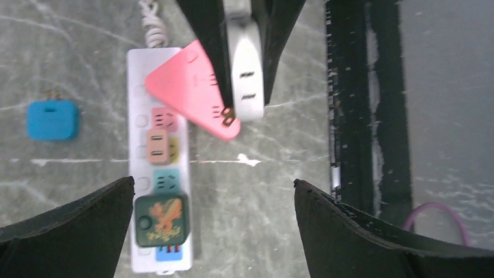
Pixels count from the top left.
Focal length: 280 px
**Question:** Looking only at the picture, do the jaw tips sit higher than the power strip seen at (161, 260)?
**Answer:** yes

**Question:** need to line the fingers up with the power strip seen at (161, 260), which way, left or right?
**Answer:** left

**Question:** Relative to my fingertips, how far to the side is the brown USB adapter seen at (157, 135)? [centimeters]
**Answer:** left by 7.5

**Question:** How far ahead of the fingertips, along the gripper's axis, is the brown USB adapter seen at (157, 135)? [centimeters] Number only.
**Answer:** 14.2

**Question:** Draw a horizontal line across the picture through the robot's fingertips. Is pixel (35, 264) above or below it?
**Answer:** below

